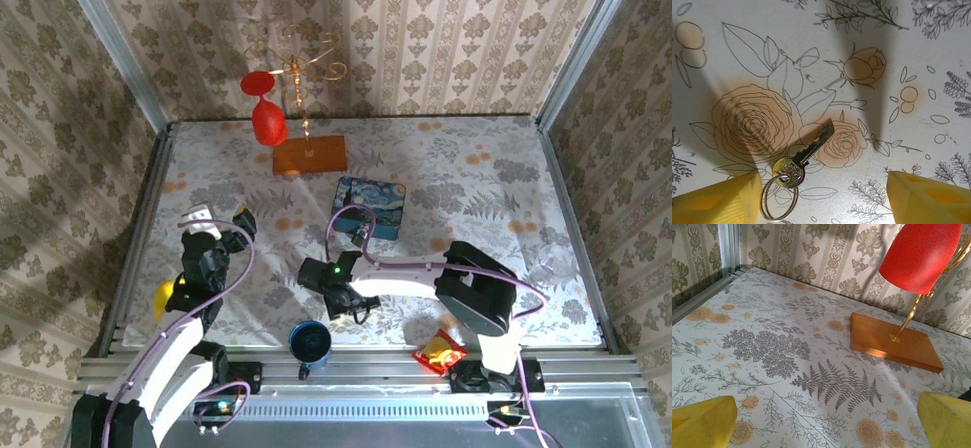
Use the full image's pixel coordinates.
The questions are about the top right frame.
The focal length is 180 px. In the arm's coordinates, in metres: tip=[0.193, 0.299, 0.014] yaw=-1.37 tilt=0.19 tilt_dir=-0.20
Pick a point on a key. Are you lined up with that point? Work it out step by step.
Key: at (806, 153)
Where the gripper would land: (824, 177)
Error right in the picture ≈ -0.009 m
Error up in the picture ≈ 0.017 m
Picture right, in the arm's axes = (cos(yaw), sin(yaw)) = (cos(-1.37), sin(-1.37)) = (0.199, -0.980)
Picture up, in the arm's axes = (-sin(yaw), cos(yaw)) = (0.980, 0.199)
Move = error right × picture right + error up × picture up = -0.009 × (0.199, -0.980) + 0.017 × (0.980, 0.199) = (0.015, 0.012) m
Goal = tip + move = (0.193, 0.299) + (0.015, 0.012) = (0.208, 0.311) m
Length of the move = √(0.015² + 0.012²) = 0.019 m
Lined up (within 0.02 m)? 0.019 < 0.02, so yes
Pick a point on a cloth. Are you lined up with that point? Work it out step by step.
Cloth: at (896, 56)
Where the gripper would land: (824, 177)
Error right in the picture ≈ 0.033 m
Error up in the picture ≈ 0.061 m
Picture right, in the arm's axes = (cos(yaw), sin(yaw)) = (cos(-1.37), sin(-1.37)) = (0.199, -0.980)
Picture up, in the arm's axes = (-sin(yaw), cos(yaw)) = (0.980, 0.199)
Move = error right × picture right + error up × picture up = 0.033 × (0.199, -0.980) + 0.061 × (0.980, 0.199) = (0.066, -0.020) m
Goal = tip + move = (0.193, 0.299) + (0.066, -0.020) = (0.259, 0.279) m
Length of the move = √(0.066² + (-0.020)²) = 0.069 m
Lined up (within 0.02 m)? 0.069 ≥ 0.02, so no
